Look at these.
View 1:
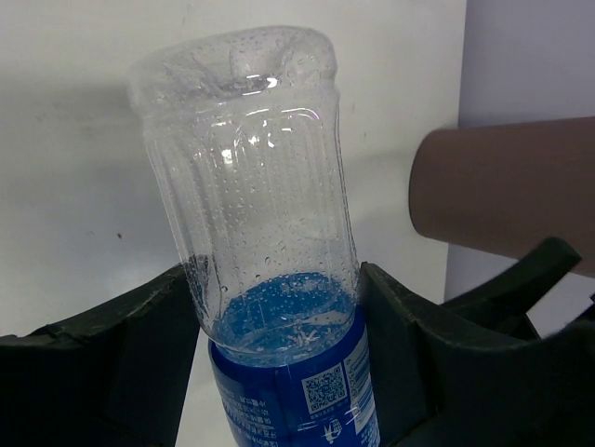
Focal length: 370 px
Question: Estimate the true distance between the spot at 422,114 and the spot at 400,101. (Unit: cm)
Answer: ~6.4cm

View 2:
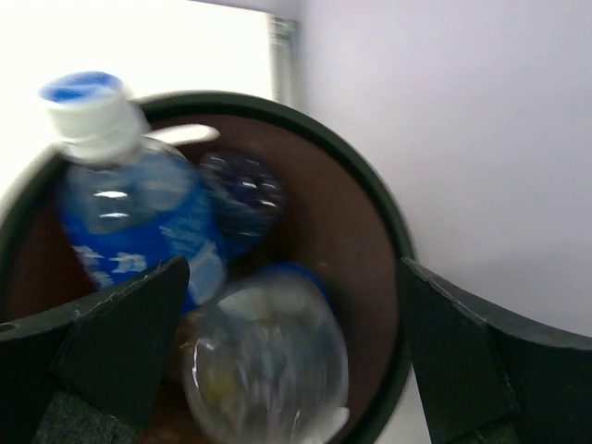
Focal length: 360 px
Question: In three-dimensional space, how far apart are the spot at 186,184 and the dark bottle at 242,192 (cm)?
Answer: ~5.6cm

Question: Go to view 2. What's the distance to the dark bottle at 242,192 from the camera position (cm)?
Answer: ~21.9cm

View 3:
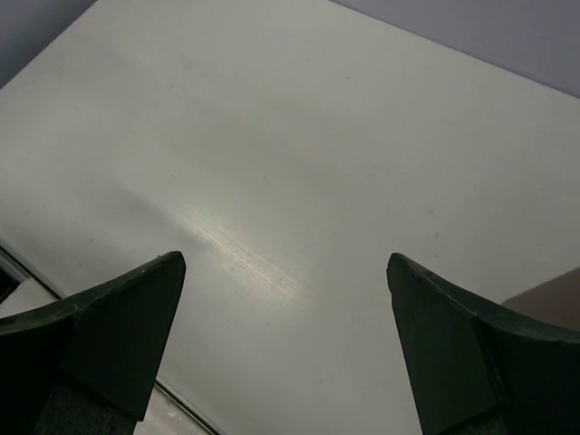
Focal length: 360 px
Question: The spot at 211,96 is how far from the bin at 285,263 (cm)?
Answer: ~33.6cm

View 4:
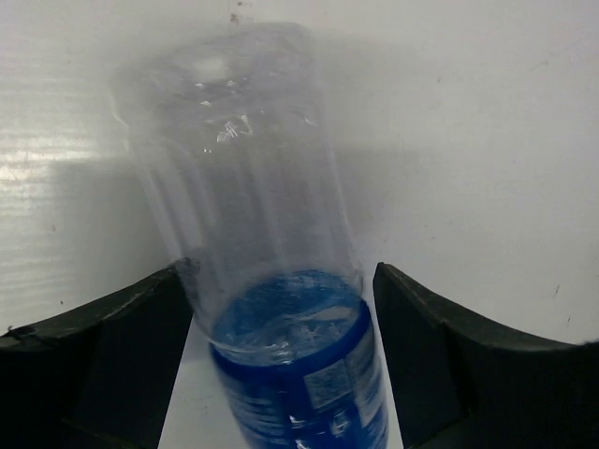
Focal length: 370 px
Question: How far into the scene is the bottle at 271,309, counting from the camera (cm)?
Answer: ~14.0cm

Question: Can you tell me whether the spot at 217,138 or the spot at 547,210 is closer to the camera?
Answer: the spot at 217,138

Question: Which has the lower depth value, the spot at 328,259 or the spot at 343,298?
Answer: the spot at 343,298

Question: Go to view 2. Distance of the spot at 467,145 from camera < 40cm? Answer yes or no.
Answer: yes

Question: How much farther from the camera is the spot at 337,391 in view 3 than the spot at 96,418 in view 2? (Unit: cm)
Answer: 35.9cm

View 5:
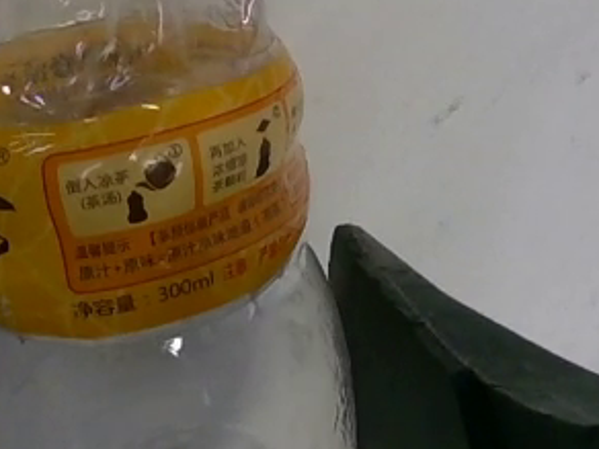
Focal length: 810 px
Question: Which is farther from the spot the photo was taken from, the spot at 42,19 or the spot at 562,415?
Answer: the spot at 42,19

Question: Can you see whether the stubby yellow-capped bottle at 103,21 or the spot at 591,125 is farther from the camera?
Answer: the spot at 591,125

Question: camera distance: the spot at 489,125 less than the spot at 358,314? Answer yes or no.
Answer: no

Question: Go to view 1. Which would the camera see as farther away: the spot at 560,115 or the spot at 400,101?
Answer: the spot at 560,115

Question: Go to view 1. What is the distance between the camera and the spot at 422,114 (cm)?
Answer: ~49.0cm

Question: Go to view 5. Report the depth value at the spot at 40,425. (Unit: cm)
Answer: ~10.9cm

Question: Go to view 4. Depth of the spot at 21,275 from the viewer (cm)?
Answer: ~13.2cm

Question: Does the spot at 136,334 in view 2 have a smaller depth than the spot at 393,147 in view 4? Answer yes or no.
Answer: yes

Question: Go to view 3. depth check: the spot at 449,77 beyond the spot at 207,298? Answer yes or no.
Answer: yes

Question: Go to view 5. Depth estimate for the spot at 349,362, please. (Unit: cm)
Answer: ~13.3cm

